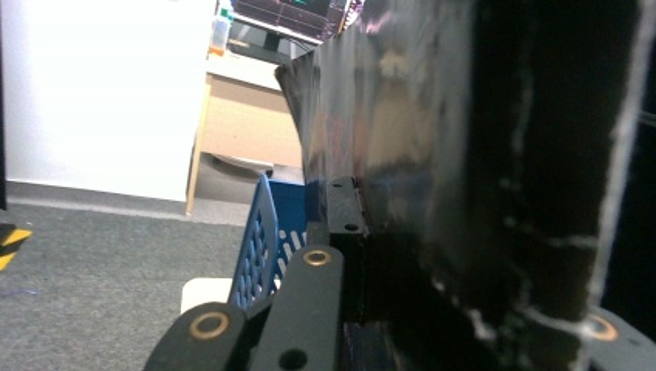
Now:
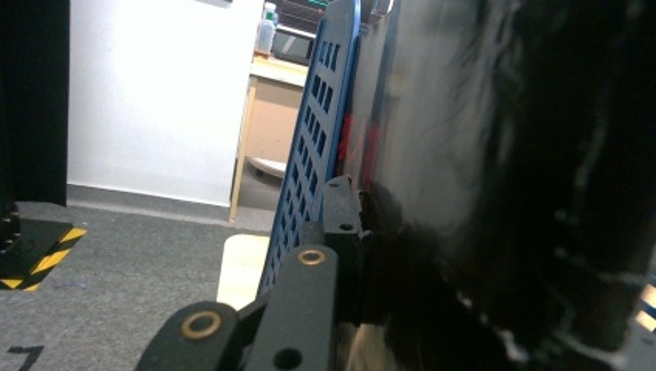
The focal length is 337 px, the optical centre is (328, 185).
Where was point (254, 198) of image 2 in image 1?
[211, 189]
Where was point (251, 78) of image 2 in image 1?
[207, 75]
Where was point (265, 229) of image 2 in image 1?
[222, 222]
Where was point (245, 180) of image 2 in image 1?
[201, 170]
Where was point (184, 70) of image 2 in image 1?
[134, 65]
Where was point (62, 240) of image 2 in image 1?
[5, 243]
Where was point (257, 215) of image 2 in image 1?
[215, 207]
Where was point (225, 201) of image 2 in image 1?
[181, 196]
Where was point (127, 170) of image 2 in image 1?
[74, 166]
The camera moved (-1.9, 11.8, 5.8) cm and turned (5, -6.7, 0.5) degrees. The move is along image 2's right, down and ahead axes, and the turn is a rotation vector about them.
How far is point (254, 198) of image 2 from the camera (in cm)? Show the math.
Same point in image 1: (211, 189)
Lens distortion: small
Without the rotation = (211, 189) rotated by (-5, 6.7, -0.5) degrees = (253, 219)
Disparity in y = 219 - 198 = 21 px
Pixels from centre = 219 - 185 = 34 px
Depth = (focal length × move down - pixels from centre × move ahead) / disparity = (337 × 11.8 - 34 × 5.8) / 21 = (3976.6 - 197.2) / 21 = 3779.4 / 21 = 180.0 cm
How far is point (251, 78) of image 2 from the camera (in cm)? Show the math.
Same point in image 1: (207, 75)
Lens distortion: small
Without the rotation = (207, 75) rotated by (-5, 6.7, -0.5) degrees = (251, 111)
Disparity in y = 111 - 78 = 33 px
Pixels from centre = 111 - 185 = -74 px
Depth = (focal length × move down - pixels from centre × move ahead) / disparity = (337 × 11.8 - (-74) × 5.8) / 33 = (3976.6 - (-429.2)) / 33 = 4405.8 / 33 = 133.5 cm
